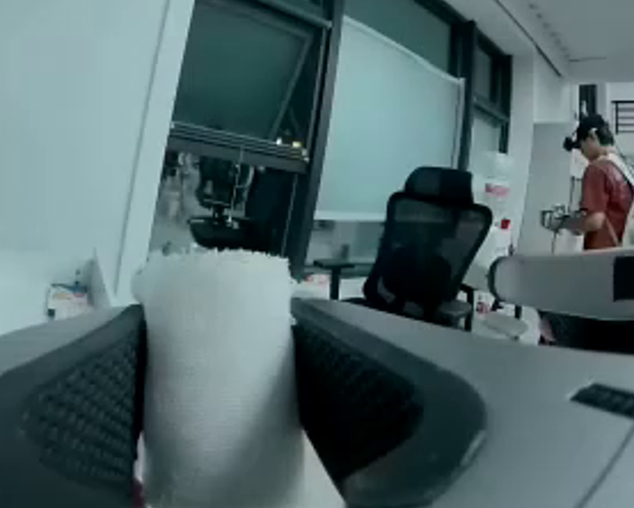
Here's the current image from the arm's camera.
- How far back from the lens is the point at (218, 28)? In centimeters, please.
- The point at (218, 28) sits about 132.0 cm away.
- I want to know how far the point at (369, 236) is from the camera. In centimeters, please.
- Roughly 255.9 cm from the viewpoint.
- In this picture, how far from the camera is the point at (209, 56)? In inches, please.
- The point at (209, 56) sits about 52.7 in away.
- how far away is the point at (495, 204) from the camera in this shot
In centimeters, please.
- Depth: 221.1 cm.
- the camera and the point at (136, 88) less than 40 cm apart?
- no
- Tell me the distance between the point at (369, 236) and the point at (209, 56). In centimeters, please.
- 166.5 cm
